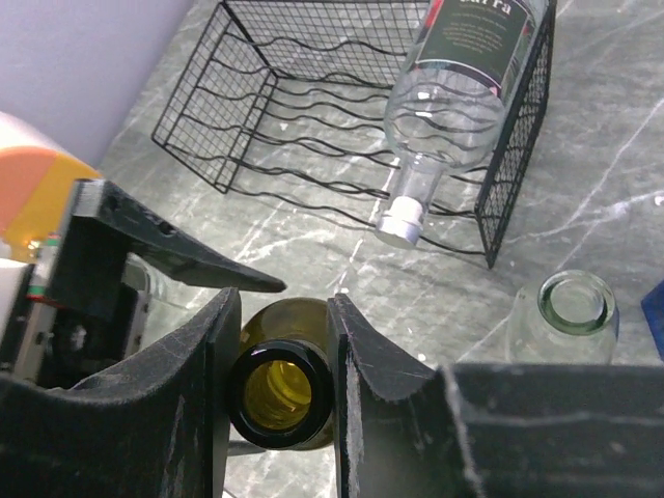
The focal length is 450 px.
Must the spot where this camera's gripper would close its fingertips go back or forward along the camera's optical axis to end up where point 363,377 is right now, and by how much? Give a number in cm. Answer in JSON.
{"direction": "back", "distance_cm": 7.1}

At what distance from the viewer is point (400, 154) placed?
0.363 metres

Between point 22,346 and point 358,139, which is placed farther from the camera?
point 358,139

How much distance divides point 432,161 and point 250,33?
51.2 cm

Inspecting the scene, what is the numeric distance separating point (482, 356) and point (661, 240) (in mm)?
192

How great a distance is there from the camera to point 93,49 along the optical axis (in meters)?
0.712

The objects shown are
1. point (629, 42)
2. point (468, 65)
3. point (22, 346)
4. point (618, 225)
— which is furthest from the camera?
point (629, 42)

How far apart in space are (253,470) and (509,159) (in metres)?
0.427

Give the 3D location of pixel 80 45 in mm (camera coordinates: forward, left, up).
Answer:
(690, 404, 327)

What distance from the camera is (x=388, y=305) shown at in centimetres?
49.4

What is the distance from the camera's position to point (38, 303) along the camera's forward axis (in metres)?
0.193

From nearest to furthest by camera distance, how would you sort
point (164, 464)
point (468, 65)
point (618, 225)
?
1. point (164, 464)
2. point (468, 65)
3. point (618, 225)

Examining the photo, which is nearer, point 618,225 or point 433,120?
point 433,120

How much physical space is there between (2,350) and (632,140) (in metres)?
0.542

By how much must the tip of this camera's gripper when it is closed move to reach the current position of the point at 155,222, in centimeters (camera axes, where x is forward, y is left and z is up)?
(8.1, 7.8, 3.2)

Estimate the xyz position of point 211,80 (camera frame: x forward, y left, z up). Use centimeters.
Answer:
(71.7, 19.7, 27.4)

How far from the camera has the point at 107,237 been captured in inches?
8.65

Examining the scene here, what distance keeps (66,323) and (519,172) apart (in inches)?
17.15

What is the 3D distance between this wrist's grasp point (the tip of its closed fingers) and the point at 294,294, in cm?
39.1

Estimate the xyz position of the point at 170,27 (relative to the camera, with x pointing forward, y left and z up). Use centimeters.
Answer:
(81.8, 30.2, 41.4)

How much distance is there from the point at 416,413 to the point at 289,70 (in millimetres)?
683

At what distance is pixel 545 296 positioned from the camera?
20.5 centimetres

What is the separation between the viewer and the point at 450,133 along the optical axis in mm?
340

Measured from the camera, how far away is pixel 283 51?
0.680 metres

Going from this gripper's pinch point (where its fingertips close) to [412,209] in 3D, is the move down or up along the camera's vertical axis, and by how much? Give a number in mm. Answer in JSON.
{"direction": "up", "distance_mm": 48}

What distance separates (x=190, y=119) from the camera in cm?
70.4

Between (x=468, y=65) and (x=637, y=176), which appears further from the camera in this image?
(x=637, y=176)
